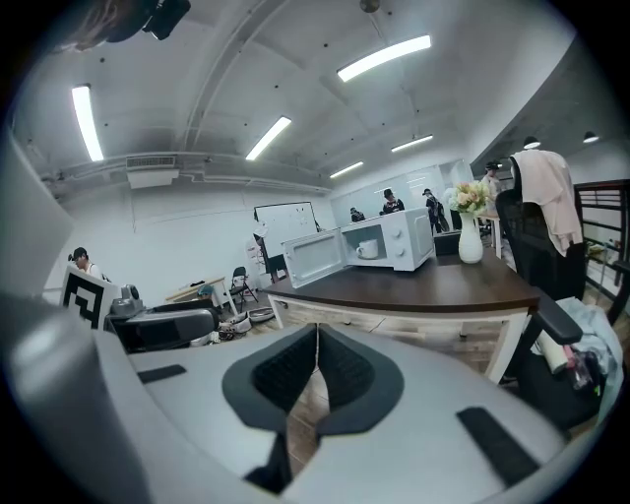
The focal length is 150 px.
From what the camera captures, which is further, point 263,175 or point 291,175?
point 291,175

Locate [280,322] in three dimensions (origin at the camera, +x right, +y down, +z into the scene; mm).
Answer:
(-261, 486, 956)

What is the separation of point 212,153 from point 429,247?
12.108ft

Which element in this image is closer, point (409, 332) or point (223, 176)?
point (409, 332)

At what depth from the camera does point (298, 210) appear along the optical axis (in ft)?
9.632

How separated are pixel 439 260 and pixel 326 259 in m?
0.596

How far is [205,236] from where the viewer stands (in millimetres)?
2990

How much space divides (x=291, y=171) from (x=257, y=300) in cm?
417.7

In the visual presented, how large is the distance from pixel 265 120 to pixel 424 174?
512.3cm

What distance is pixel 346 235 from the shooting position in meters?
0.907

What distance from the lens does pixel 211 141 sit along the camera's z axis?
2.471 metres

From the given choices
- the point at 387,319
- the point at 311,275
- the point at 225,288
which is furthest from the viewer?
the point at 225,288

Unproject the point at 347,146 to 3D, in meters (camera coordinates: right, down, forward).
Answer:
(1.061, -3.748, 4.561)

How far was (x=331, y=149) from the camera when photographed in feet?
15.350

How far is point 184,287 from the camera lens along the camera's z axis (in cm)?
211.6

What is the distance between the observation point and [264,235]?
2.434 m

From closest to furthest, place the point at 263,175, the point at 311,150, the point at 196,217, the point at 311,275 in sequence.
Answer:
the point at 311,275 → the point at 196,217 → the point at 263,175 → the point at 311,150

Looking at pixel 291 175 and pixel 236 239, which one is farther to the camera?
pixel 291 175

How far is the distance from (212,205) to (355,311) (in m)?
4.052

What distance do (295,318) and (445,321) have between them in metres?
1.899

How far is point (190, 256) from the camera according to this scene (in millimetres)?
2723

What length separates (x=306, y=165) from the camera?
519.6 centimetres

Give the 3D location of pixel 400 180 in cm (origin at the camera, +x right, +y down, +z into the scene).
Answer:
(301.4, -262.5, 475.1)
